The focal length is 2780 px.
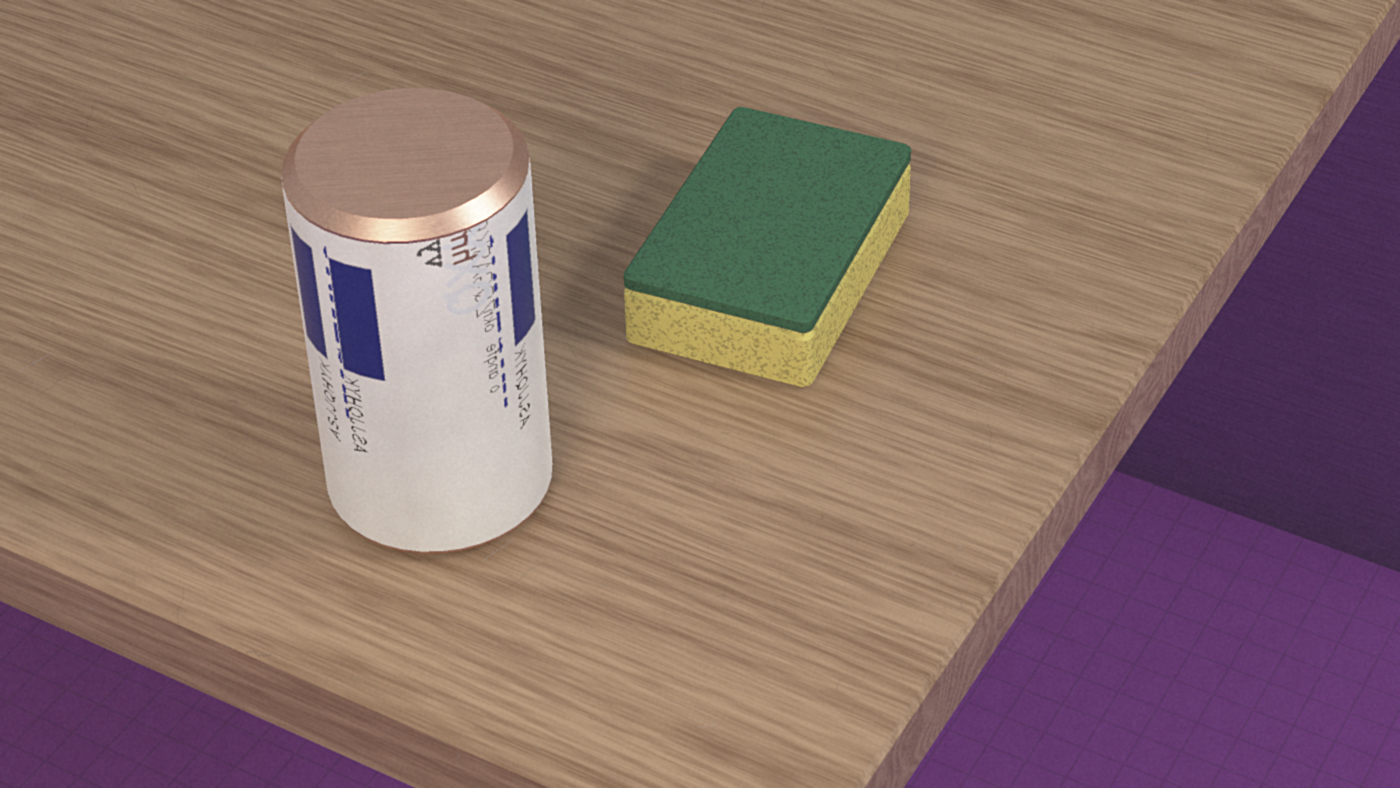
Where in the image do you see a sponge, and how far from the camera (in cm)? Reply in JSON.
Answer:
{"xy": [768, 246], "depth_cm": 85.3}

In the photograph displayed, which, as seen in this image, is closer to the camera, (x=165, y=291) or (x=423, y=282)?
(x=423, y=282)

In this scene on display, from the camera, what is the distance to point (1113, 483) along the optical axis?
1.686 metres

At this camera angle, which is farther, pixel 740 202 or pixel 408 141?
pixel 740 202

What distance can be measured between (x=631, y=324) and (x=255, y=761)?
749mm

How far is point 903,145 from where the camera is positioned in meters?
0.890

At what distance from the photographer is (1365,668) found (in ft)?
5.153

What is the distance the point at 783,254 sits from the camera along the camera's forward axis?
850 mm

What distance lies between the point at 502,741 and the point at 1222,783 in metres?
0.846

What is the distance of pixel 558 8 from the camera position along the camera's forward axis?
1002 mm

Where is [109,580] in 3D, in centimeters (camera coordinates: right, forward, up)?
(-16.8, 79.1, -5.3)

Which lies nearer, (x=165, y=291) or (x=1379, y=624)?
(x=165, y=291)

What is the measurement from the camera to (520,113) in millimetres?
955

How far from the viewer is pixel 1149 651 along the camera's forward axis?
1.583 meters

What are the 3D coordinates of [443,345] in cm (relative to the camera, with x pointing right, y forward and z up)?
(-6.8, 74.0, 1.3)

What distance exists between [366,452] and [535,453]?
0.050 metres

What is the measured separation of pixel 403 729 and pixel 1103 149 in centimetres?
33.1

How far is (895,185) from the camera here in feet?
2.892
